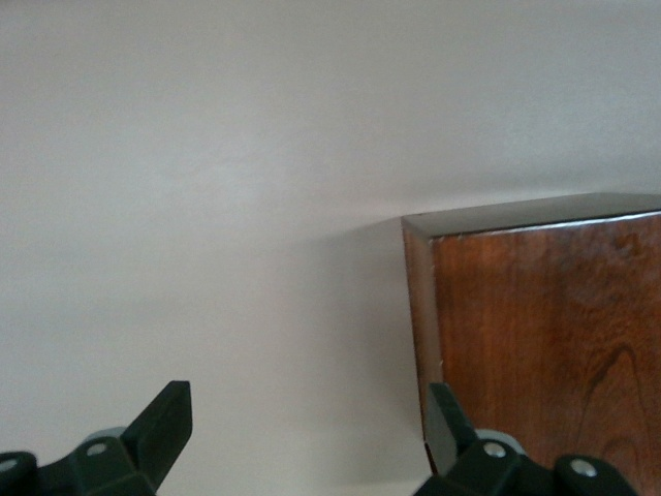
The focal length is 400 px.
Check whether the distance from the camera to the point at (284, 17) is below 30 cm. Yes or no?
no
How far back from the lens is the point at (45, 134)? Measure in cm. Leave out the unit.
55
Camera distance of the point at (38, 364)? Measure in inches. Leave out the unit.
24
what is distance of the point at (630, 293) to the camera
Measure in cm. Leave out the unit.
34
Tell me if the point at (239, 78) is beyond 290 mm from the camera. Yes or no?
yes
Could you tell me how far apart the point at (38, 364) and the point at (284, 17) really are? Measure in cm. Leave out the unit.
62
